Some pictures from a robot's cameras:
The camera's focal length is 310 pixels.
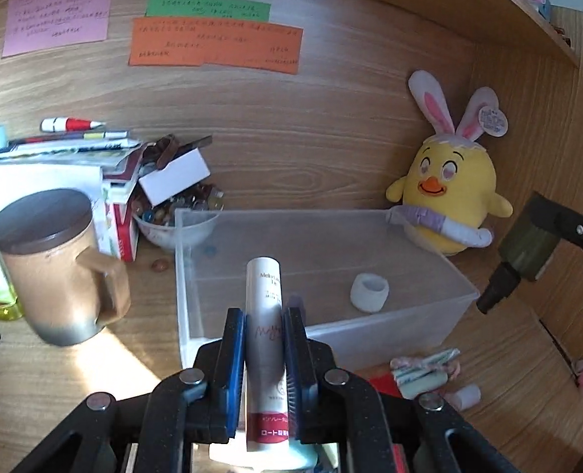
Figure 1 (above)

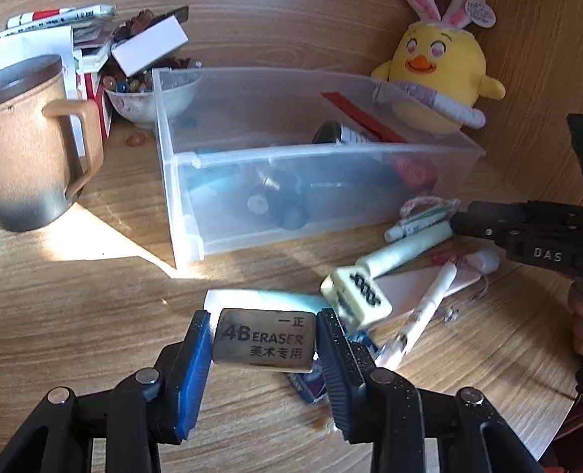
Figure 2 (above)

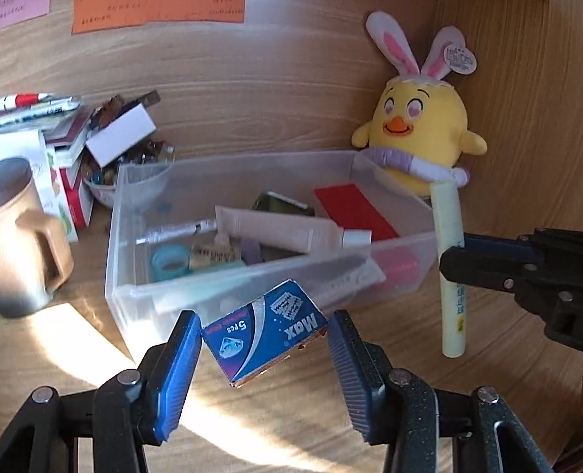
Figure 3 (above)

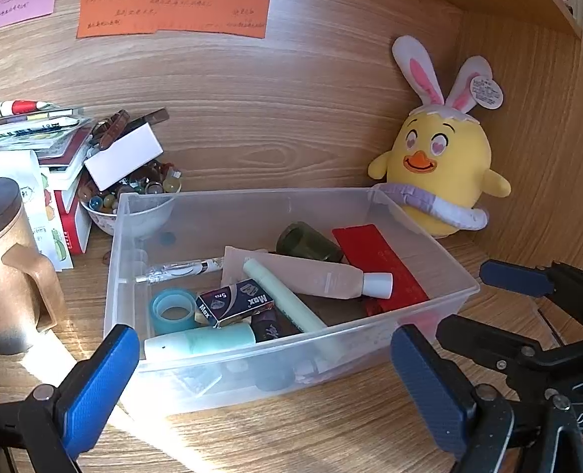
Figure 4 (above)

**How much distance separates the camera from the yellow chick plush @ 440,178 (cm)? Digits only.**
33.8

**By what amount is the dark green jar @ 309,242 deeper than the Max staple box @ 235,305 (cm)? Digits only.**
7.2

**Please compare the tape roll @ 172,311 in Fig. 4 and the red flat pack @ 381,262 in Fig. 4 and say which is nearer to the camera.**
tape roll

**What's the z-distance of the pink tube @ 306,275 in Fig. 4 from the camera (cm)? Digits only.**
24.8

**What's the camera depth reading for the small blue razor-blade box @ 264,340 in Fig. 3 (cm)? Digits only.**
11.6

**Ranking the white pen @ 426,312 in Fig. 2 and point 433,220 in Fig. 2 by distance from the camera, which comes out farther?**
point 433,220 in Fig. 2

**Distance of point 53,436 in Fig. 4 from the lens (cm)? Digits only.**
4.3

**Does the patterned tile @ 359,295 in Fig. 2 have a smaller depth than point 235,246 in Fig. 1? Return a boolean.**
True

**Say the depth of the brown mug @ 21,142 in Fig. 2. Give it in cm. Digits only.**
12.6

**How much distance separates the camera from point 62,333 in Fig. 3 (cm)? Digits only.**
18.3

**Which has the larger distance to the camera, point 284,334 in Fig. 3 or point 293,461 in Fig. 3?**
point 293,461 in Fig. 3

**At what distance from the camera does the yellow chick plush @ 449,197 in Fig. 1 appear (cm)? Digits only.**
37.9

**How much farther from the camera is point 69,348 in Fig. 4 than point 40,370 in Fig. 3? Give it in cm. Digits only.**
2.6

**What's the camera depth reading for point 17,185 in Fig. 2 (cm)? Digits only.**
14.0

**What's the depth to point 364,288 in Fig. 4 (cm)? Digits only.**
23.6

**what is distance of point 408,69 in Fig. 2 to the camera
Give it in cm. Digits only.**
36.1

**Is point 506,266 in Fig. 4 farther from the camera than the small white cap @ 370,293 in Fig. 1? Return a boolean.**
False

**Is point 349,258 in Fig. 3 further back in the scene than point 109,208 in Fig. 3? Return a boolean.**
False

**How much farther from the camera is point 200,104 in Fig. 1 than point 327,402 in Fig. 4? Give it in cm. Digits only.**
14.5

